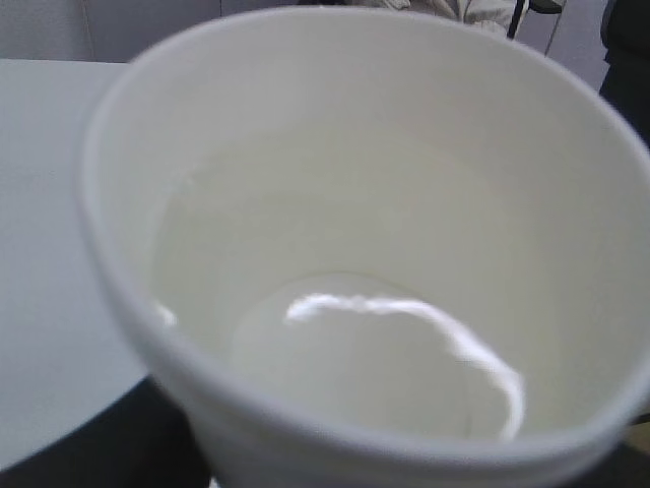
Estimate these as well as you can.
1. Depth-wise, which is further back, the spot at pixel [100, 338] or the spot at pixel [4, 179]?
It's the spot at pixel [4, 179].
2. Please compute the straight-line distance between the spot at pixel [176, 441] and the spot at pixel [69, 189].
Looks like 14.9 inches.
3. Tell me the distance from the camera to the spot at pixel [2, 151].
It's about 17.0 inches away.
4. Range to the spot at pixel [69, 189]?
That's 15.7 inches.
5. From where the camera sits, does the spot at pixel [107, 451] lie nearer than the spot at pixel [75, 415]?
Yes.
